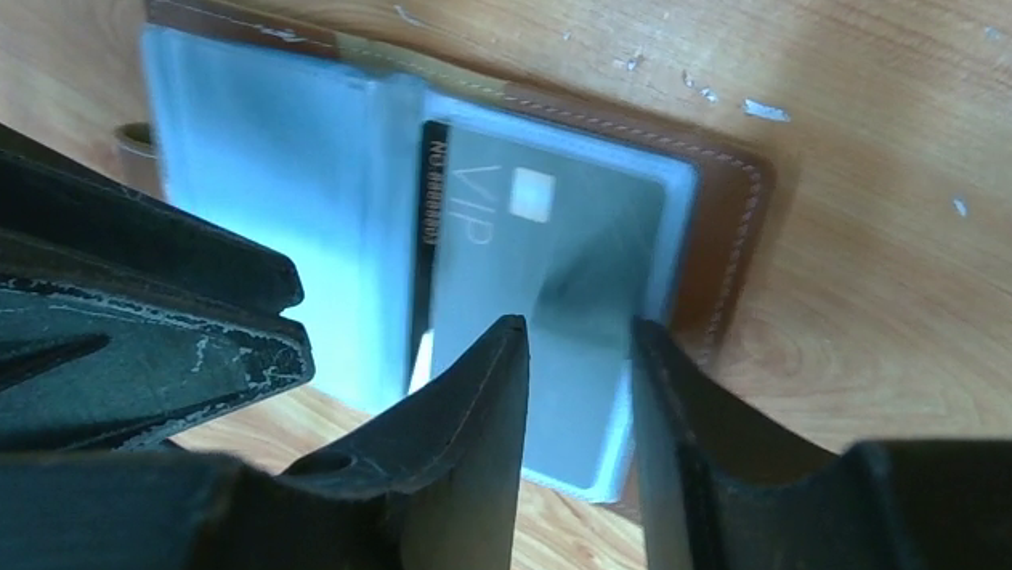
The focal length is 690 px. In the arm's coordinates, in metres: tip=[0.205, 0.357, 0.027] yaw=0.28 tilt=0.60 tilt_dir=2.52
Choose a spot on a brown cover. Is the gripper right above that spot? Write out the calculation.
Brown cover: at (727, 209)
Where the gripper would land: (568, 320)
Error right in the picture ≈ 0.032 m
Error up in the picture ≈ 0.028 m
Picture right, in the arm's axes = (cos(yaw), sin(yaw)) = (cos(0.28), sin(0.28)) = (0.961, 0.276)
Picture up, in the arm's axes = (-sin(yaw), cos(yaw)) = (-0.276, 0.961)
Move = error right * picture right + error up * picture up = 0.032 * (0.961, 0.276) + 0.028 * (-0.276, 0.961) = (0.023, 0.036) m
New position = tip + move = (0.205, 0.357) + (0.023, 0.036) = (0.228, 0.393) m
Distance to move = sqrt(0.023^2 + 0.036^2) = 0.043 m
Lined up (within 0.02 m)? 0.043 >= 0.02, so no
